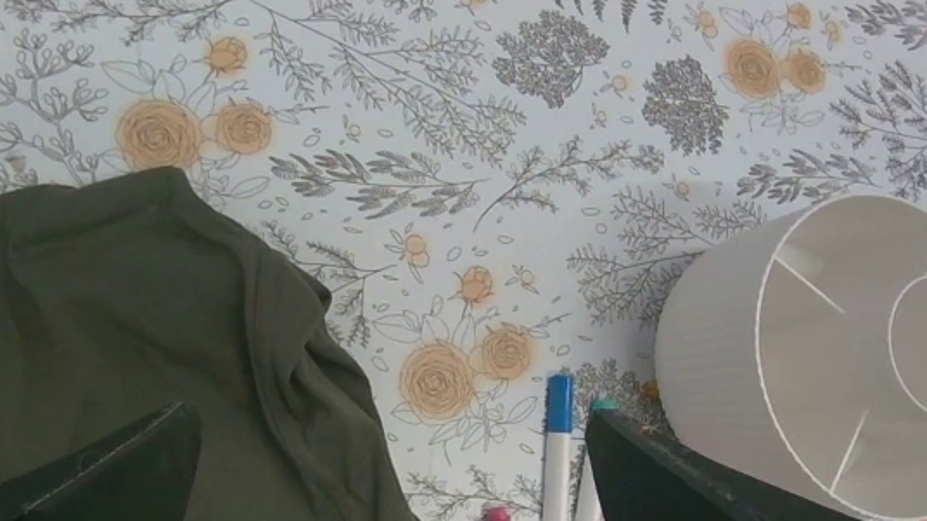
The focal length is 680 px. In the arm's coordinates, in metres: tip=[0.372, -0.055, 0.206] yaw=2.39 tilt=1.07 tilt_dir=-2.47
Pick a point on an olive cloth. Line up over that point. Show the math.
Olive cloth: at (37, 317)
Spot straight below the gripper: (303, 439)
Gap right in the picture ≈ -0.111 m
Gap up in the picture ≈ 0.048 m
Picture right, in the arm's axes = (cos(yaw), sin(yaw)) = (cos(2.39), sin(2.39)) = (-0.731, 0.683)
Picture up, in the arm's axes = (-sin(yaw), cos(yaw)) = (-0.683, -0.731)
Move = gap right * picture right + gap up * picture up = -0.111 * (-0.731, 0.683) + 0.048 * (-0.683, -0.731) = (0.048, -0.111) m
Goal = tip + move = (0.372, -0.055) + (0.048, -0.111) = (0.420, -0.166) m
Distance to move = sqrt(0.048^2 + (-0.111)^2) = 0.121 m
Lined up before the move (within 0.02 m)? 0.121 >= 0.02, so no
